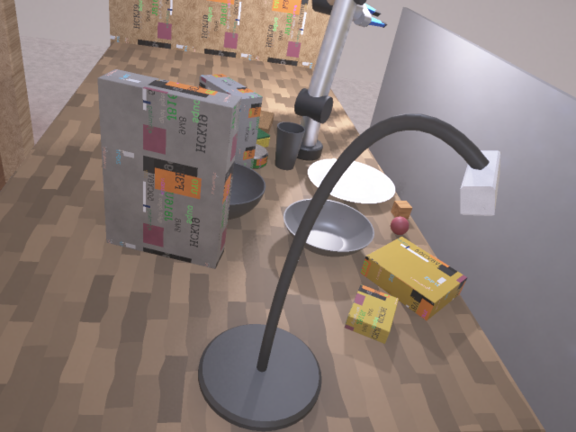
The block located at column 401, row 209 is how far from the camera, in inches?
Answer: 41.2 in
In the actual world, the box located at column 413, row 276 is how far from the block located at column 401, row 209, in inches?
Answer: 10.4 in
For this image, determine the depth of point column 399, row 211. In inches, please.
Answer: 41.3 in
